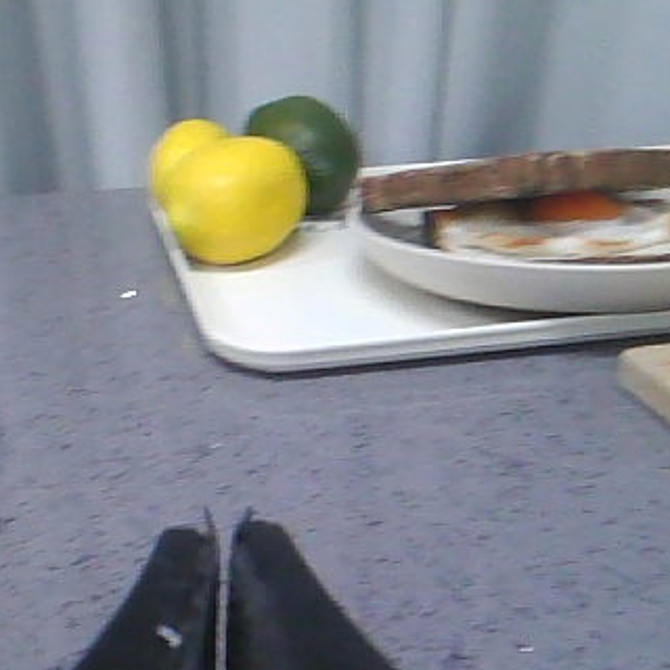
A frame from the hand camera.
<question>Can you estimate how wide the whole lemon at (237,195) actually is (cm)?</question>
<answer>7.4 cm.</answer>
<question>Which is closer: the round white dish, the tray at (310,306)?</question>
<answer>The round white dish.</answer>
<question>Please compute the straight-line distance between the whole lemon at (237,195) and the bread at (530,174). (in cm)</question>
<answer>13.9 cm.</answer>
